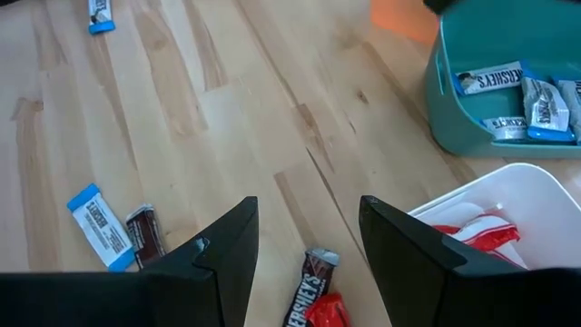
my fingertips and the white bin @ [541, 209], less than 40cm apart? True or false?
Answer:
true
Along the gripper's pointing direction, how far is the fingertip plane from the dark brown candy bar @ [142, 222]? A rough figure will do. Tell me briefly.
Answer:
Still 15cm.
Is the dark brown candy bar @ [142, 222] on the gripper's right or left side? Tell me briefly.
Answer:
The dark brown candy bar @ [142, 222]? left.
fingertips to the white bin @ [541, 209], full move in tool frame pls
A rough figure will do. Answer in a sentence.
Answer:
It's 18cm right, 6cm down and 10cm forward.
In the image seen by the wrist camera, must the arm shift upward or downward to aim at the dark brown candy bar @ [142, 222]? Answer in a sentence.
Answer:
It's down.
